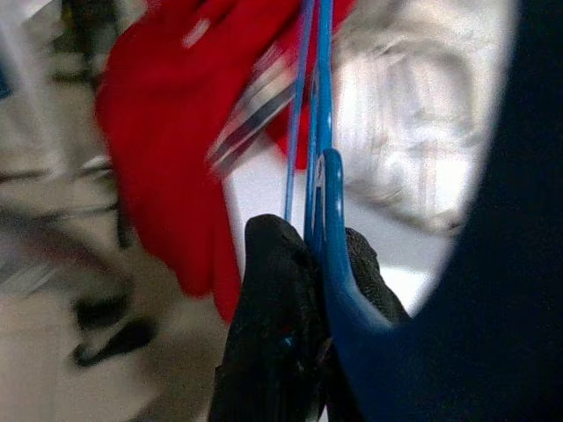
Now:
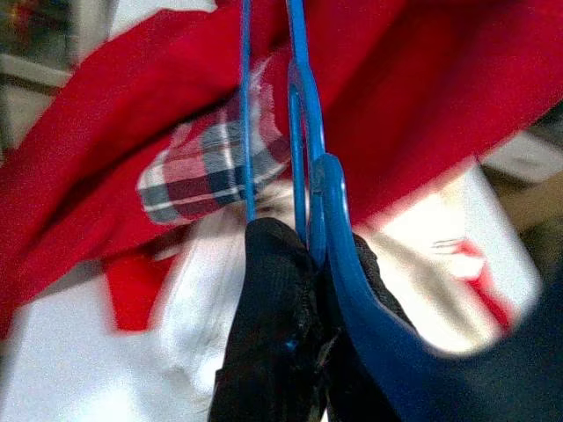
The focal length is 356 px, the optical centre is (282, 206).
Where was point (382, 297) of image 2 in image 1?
on the gripper
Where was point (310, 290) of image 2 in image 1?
on the gripper
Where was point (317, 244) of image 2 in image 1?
on the gripper
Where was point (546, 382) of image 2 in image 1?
on the gripper
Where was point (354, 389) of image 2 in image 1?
on the gripper
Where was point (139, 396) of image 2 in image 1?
hidden
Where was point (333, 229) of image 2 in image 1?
on the gripper
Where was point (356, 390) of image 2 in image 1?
on the gripper
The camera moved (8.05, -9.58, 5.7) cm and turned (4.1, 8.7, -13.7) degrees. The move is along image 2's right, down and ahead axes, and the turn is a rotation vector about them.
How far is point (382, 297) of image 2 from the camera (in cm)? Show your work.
Match in image 1: it moves with the camera, so can't triangulate
Depth ≈ 6.2 cm
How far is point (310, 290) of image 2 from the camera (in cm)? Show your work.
Match in image 1: it moves with the camera, so can't triangulate
Depth ≈ 6.8 cm
